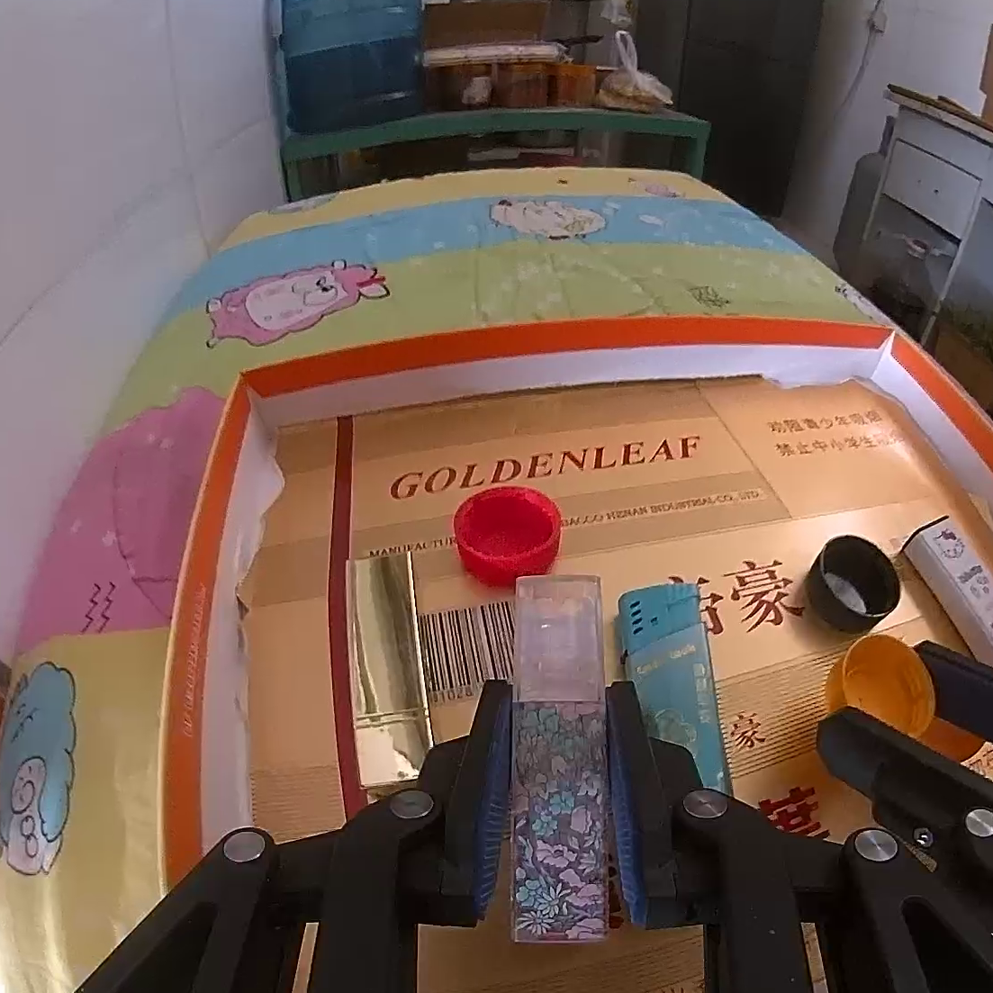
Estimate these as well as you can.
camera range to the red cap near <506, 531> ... 16 centimeters.
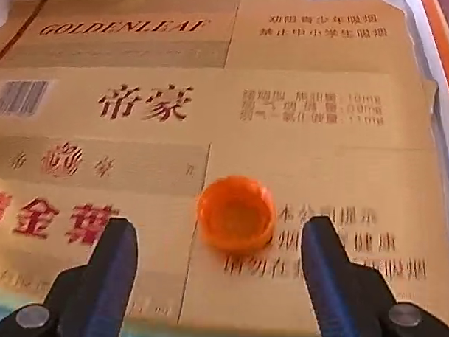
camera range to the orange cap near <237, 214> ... 17 centimeters.
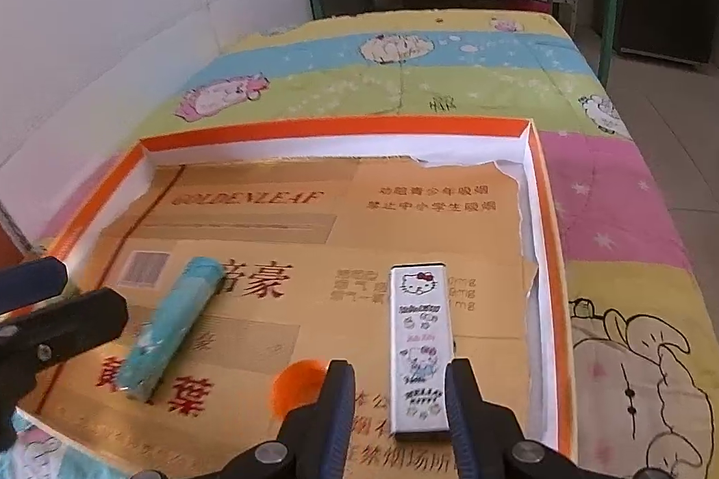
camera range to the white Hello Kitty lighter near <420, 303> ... 18 centimeters.
